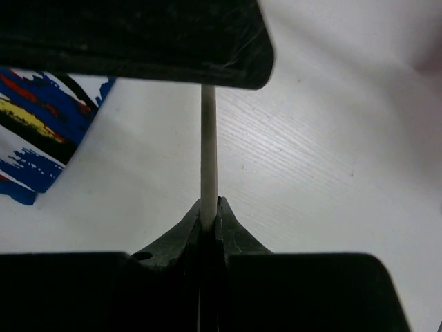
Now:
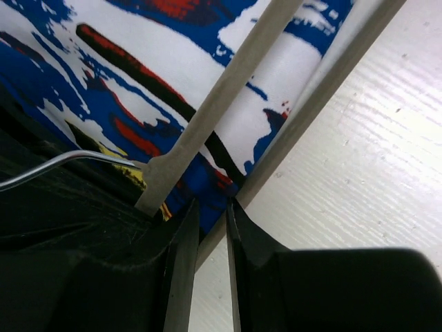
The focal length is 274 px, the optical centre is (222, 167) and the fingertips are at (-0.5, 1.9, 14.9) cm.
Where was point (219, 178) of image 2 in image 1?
[82, 106]
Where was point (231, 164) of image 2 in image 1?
[87, 98]
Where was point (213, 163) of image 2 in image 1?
[75, 97]
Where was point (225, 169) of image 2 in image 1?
[84, 100]
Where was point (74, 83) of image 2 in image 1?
out of view
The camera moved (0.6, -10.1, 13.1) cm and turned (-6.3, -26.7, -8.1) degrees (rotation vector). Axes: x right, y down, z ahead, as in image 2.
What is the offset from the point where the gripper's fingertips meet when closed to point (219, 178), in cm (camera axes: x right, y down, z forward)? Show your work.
Same point in image 1: (82, 106)
Lens distortion: small
With the camera's turn undone = (82, 106) rotated by (6.3, 26.7, 8.1) degrees = (229, 72)
Shift in y = 72 − 178 = -106 px
Pixels from centre = 72 − 167 = -95 px
Depth = (focal length × move down − pixels from centre × move ahead) ÷ shift = (274 × (-10.1) − (-95) × 13.1) ÷ (-106) = (-2767.4 − (-1244.5)) ÷ (-106) = -1522.9 ÷ (-106) = 14.4 cm
Right of the camera = (x − centre x) × depth ÷ focal length = (219 − 222) × 14.4 ÷ 274 = -0.2 cm
Down from the camera = (y − centre y) × depth ÷ focal length = (178 − 167) × 14.4 ÷ 274 = 0.6 cm
Offset = (right, down, depth) − fingertips = (-0.2, 0.6, 14.4) − (-0.5, 1.9, 14.9) = (0.3, -1.3, -0.5) cm
If I closed now, would that point be between the fingertips? maybe
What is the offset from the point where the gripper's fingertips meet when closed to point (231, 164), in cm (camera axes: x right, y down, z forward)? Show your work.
Same point in image 1: (87, 98)
Lens distortion: small
With the camera's turn undone = (87, 98) rotated by (6.3, 26.7, 8.1) degrees = (234, 64)
Shift in y = 64 − 164 = -100 px
Pixels from centre = 64 − 167 = -103 px
Depth = (focal length × move down − pixels from centre × move ahead) ÷ shift = (274 × (-10.1) − (-103) × 13.1) ÷ (-100) = (-2767.4 − (-1349.3)) ÷ (-100) = -1418.1 ÷ (-100) = 14.2 cm
Right of the camera = (x − centre x) × depth ÷ focal length = (231 − 222) × 14.2 ÷ 274 = 0.5 cm
Down from the camera = (y − centre y) × depth ÷ focal length = (164 − 167) × 14.2 ÷ 274 = -0.2 cm
Offset = (right, down, depth) − fingertips = (0.5, -0.2, 14.2) − (-0.5, 1.9, 14.9) = (1.0, -2.1, -0.7) cm
If I closed now, would that point be between the fingertips? no
